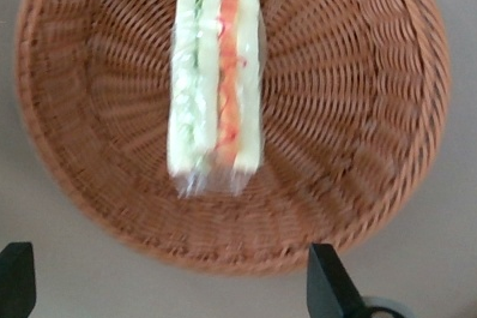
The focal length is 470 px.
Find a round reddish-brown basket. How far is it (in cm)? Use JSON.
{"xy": [350, 46], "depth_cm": 33.0}
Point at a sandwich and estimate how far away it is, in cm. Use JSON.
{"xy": [216, 77], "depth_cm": 26.0}
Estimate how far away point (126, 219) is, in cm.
37.2
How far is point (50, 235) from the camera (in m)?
0.449
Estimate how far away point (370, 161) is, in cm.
33.8
